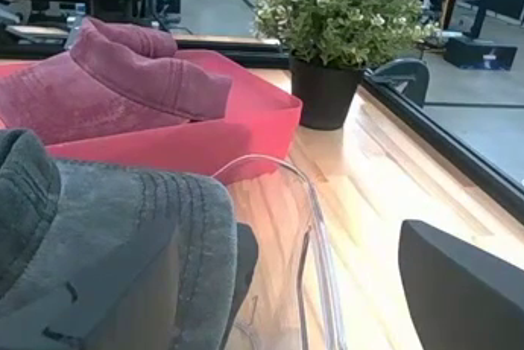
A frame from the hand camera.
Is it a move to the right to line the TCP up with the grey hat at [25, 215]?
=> No.
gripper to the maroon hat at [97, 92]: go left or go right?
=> Left.
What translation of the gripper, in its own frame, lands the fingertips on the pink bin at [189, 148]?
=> Left 5.9 centimeters, down 7.7 centimeters and forward 28.0 centimeters.
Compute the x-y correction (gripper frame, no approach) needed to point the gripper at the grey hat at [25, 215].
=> Left 9.5 centimeters and down 2.9 centimeters.
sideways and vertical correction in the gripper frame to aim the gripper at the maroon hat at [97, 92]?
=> Left 13.1 centimeters and down 3.2 centimeters.
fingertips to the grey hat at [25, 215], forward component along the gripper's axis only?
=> 6.9 centimeters.
